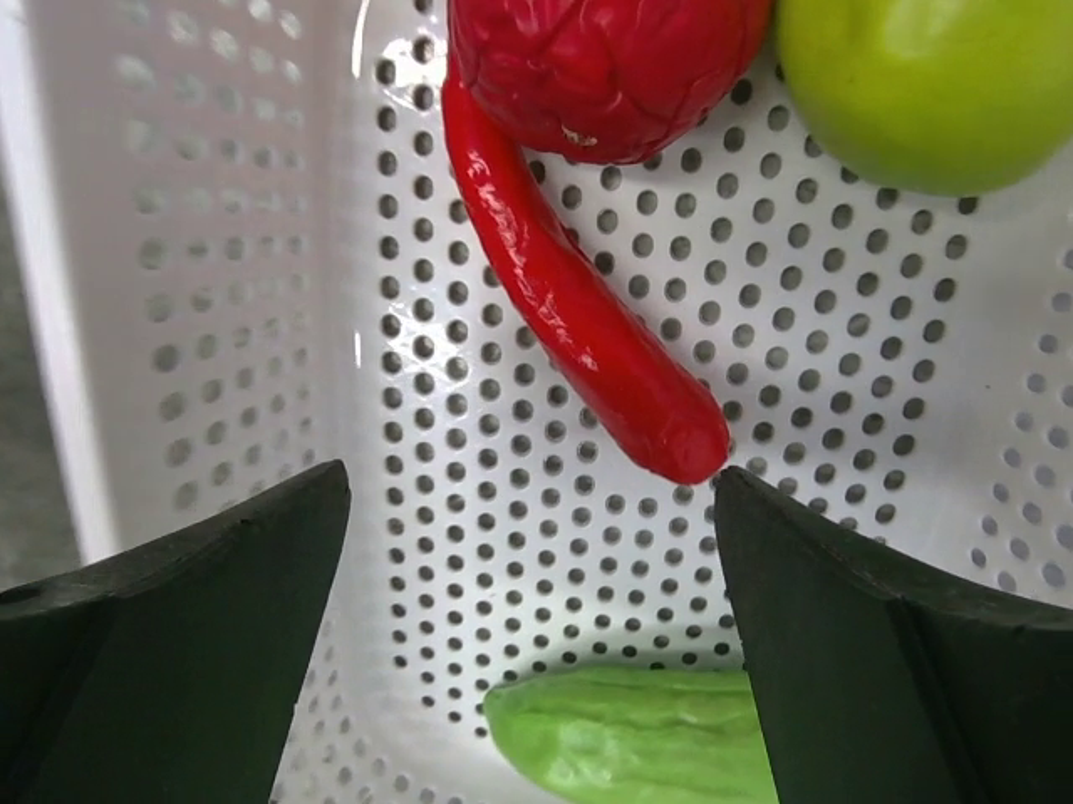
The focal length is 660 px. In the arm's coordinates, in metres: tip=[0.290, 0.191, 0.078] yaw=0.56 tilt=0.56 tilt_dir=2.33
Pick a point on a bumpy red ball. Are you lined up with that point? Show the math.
Bumpy red ball: pixel (594, 67)
Going straight down, the gripper lands at: (558, 395)
Error right in the picture ≈ 0.015 m
Error up in the picture ≈ 0.084 m
Picture right, in the arm's axes = (cos(yaw), sin(yaw)) = (cos(0.56), sin(0.56)) = (0.847, 0.531)
Picture up, in the arm's axes = (-sin(yaw), cos(yaw)) = (-0.531, 0.847)
Move = error right * picture right + error up * picture up = 0.015 * (0.847, 0.531) + 0.084 * (-0.531, 0.847) = (-0.032, 0.079) m
New position = tip + move = (0.290, 0.191) + (-0.032, 0.079) = (0.258, 0.270) m
Length of the move = sqrt((-0.032)^2 + 0.079^2) = 0.085 m
Lined up (within 0.02 m)? 0.085 >= 0.02, so no
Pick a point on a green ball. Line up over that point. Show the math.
Green ball: pixel (931, 84)
Going straight down, the gripper lands at: (558, 395)
Error right in the picture ≈ 0.074 m
Error up in the picture ≈ 0.081 m
Picture right, in the arm's axes = (cos(yaw), sin(yaw)) = (cos(0.56), sin(0.56)) = (0.847, 0.531)
Picture up, in the arm's axes = (-sin(yaw), cos(yaw)) = (-0.531, 0.847)
Move = error right * picture right + error up * picture up = 0.074 * (0.847, 0.531) + 0.081 * (-0.531, 0.847) = (0.020, 0.108) m
New position = tip + move = (0.290, 0.191) + (0.020, 0.108) = (0.310, 0.299) m
Length of the move = sqrt(0.020^2 + 0.108^2) = 0.110 m
Lined up already (within 0.02 m)? 0.110 >= 0.02, so no
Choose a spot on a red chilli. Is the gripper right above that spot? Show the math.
Red chilli: pixel (570, 317)
Going straight down, the gripper lands at: (558, 395)
Error right in the picture ≈ 0.007 m
Error up in the picture ≈ 0.031 m
Picture right, in the arm's axes = (cos(yaw), sin(yaw)) = (cos(0.56), sin(0.56)) = (0.847, 0.531)
Picture up, in the arm's axes = (-sin(yaw), cos(yaw)) = (-0.531, 0.847)
Move = error right * picture right + error up * picture up = 0.007 * (0.847, 0.531) + 0.031 * (-0.531, 0.847) = (-0.011, 0.030) m
New position = tip + move = (0.290, 0.191) + (-0.011, 0.030) = (0.279, 0.221) m
Length of the move = sqrt((-0.011)^2 + 0.030^2) = 0.032 m
Lined up (within 0.02 m)? 0.032 >= 0.02, so no
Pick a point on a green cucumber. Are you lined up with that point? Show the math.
Green cucumber: pixel (629, 739)
Going straight down, the gripper lands at: (558, 395)
Error right in the picture ≈ 0.027 m
Error up in the picture ≈ -0.100 m
Picture right, in the arm's axes = (cos(yaw), sin(yaw)) = (cos(0.56), sin(0.56)) = (0.847, 0.531)
Picture up, in the arm's axes = (-sin(yaw), cos(yaw)) = (-0.531, 0.847)
Move = error right * picture right + error up * picture up = 0.027 * (0.847, 0.531) + (-0.100) * (-0.531, 0.847) = (0.076, -0.070) m
New position = tip + move = (0.290, 0.191) + (0.076, -0.070) = (0.366, 0.121) m
Length of the move = sqrt(0.076^2 + (-0.070)^2) = 0.103 m
Lined up (within 0.02 m)? 0.103 >= 0.02, so no
